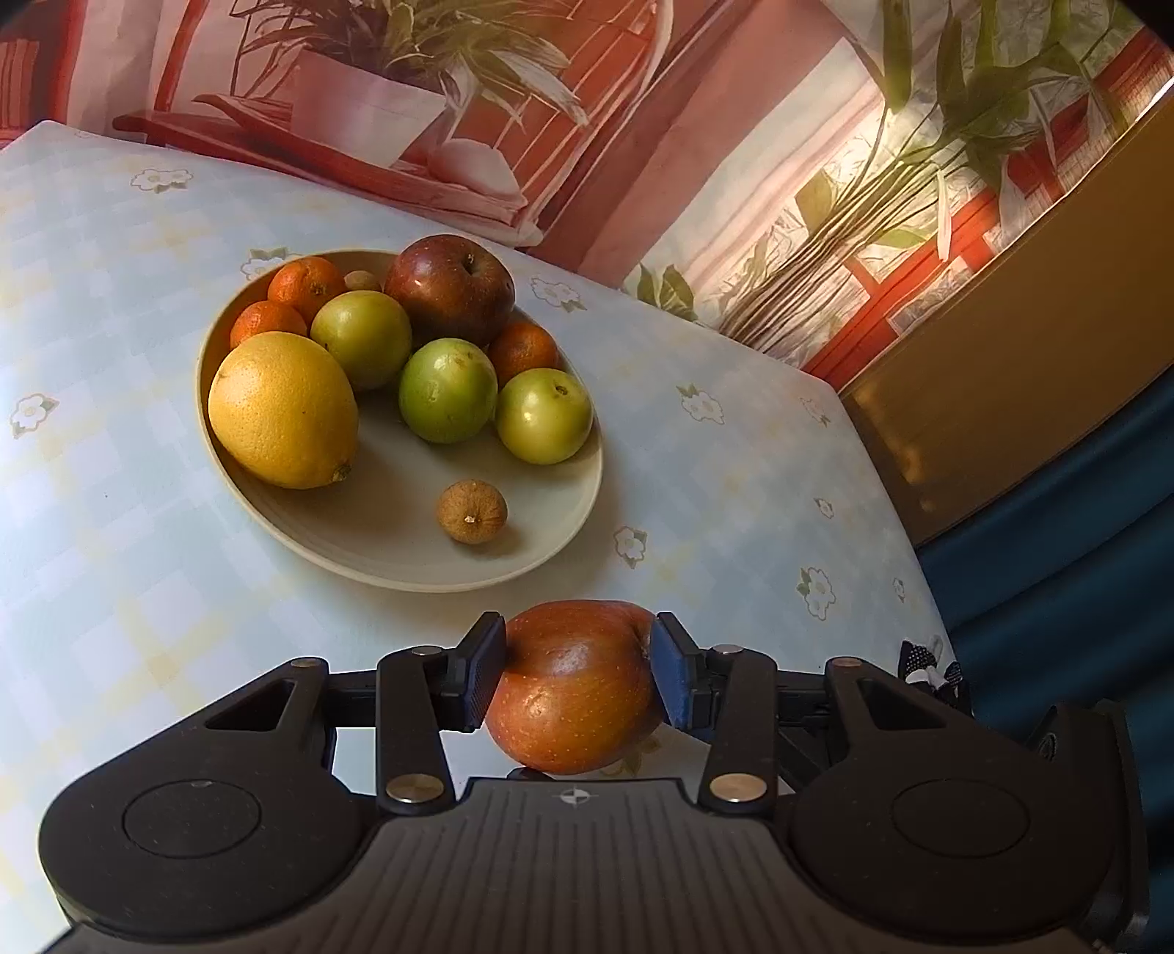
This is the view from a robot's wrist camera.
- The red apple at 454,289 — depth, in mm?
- 234mm.
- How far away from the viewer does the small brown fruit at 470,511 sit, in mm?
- 212mm.
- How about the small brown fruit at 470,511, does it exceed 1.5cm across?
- Yes.
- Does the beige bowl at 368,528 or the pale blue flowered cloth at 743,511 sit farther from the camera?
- The pale blue flowered cloth.
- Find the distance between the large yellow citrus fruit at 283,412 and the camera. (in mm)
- 162mm.
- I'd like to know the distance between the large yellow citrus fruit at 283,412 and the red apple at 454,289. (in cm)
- 10.7cm.
